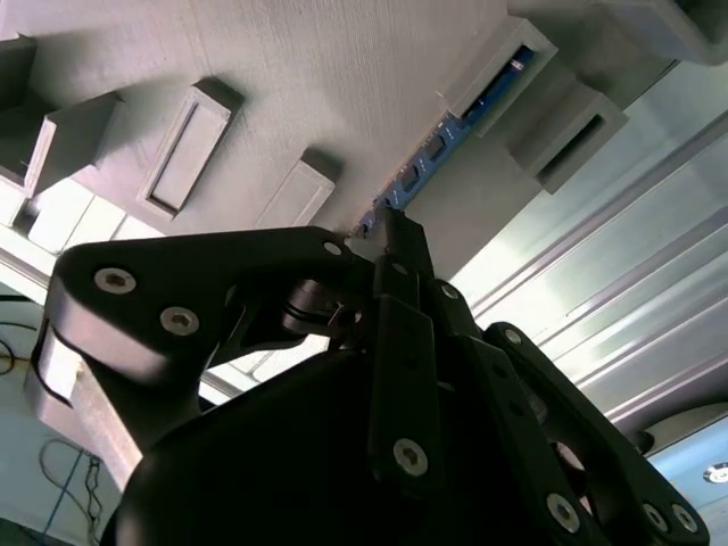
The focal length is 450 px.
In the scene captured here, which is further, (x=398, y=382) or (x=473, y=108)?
(x=473, y=108)

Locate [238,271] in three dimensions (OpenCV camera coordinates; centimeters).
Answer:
(-2.6, 0.0, 9.5)

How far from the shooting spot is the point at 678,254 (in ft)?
0.688

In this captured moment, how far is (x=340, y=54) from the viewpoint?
6.49 inches

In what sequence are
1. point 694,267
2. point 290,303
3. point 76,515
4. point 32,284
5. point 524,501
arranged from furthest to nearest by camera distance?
1. point 76,515
2. point 32,284
3. point 694,267
4. point 290,303
5. point 524,501

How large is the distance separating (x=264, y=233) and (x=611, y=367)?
22.3 cm

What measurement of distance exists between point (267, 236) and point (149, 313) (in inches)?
1.63

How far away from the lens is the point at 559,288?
0.223 metres

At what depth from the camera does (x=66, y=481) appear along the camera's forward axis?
5.080ft

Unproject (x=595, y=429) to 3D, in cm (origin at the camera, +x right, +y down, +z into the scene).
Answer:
(5.2, 3.6, 10.0)

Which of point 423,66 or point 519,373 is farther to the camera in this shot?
point 423,66

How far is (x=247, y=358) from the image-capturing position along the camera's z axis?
26.0cm

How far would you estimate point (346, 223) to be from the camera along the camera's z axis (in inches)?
7.95

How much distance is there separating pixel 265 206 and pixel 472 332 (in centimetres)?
11.7

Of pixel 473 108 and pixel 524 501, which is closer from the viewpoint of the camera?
pixel 524 501

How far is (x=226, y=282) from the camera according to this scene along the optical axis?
0.295 feet

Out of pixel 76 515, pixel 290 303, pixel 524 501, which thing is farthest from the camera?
pixel 76 515

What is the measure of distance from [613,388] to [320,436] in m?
0.244

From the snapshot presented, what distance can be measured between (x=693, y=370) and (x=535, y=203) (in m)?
0.146

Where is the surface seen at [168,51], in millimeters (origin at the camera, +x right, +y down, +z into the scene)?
(-72, -81, 166)

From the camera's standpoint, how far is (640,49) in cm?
15.8

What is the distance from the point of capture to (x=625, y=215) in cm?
20.1

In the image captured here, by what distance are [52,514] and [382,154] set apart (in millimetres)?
1995
